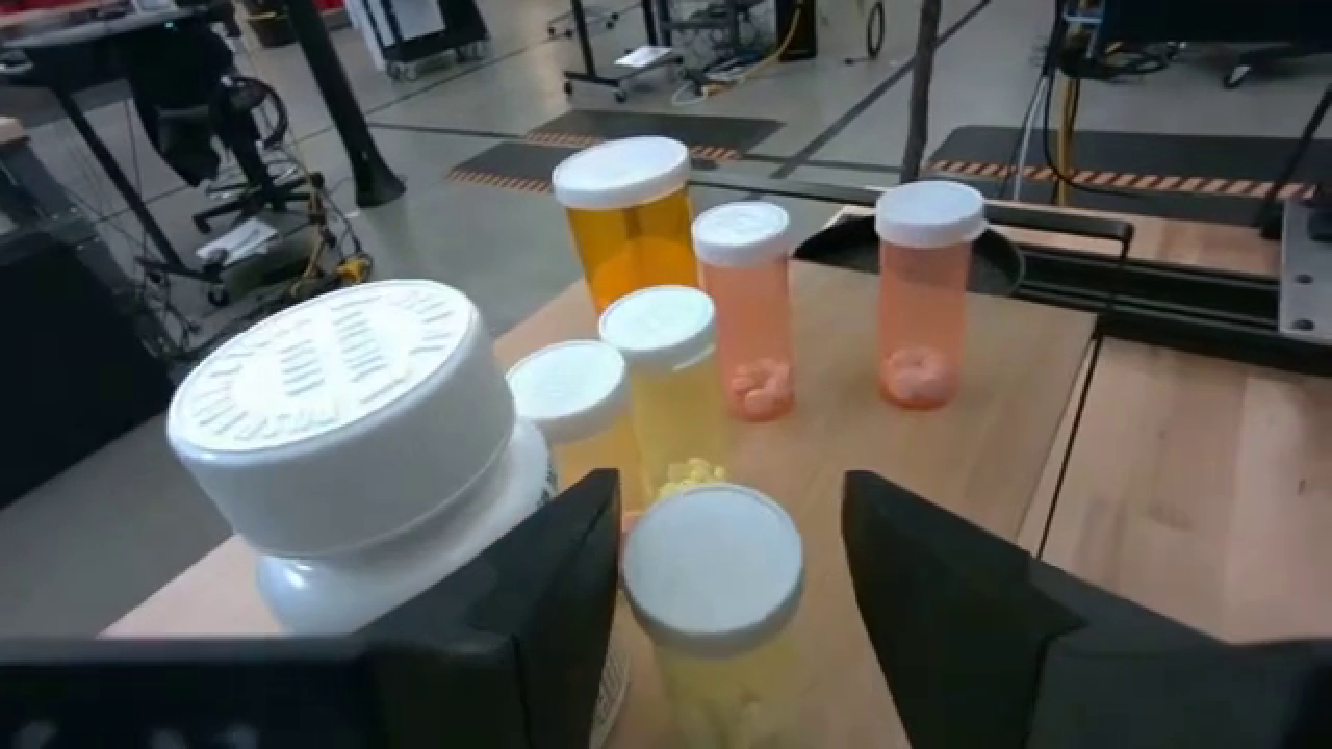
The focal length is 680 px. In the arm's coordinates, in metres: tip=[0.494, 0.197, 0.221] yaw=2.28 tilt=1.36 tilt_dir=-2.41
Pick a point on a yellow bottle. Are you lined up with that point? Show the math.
Yellow bottle: pixel (714, 579)
Going straight down, the gripper lands at: (734, 497)
Error right in the picture ≈ -0.003 m
Error up in the picture ≈ -0.019 m
Picture right, in the arm's axes = (cos(yaw), sin(yaw)) = (cos(2.28), sin(2.28)) = (-0.651, 0.759)
Picture up, in the arm's axes = (-sin(yaw), cos(yaw)) = (-0.759, -0.651)
Move = error right × picture right + error up × picture up = -0.003 × (-0.651, 0.759) + (-0.019) × (-0.759, -0.651) = (0.016, 0.010) m
Target = tip + move = (0.494, 0.197) + (0.016, 0.010) = (0.510, 0.207) m
Length of the move = √(0.016² + 0.010²) = 0.019 m
Lined up (within 0.02 m)? 0.019 < 0.02, so yes
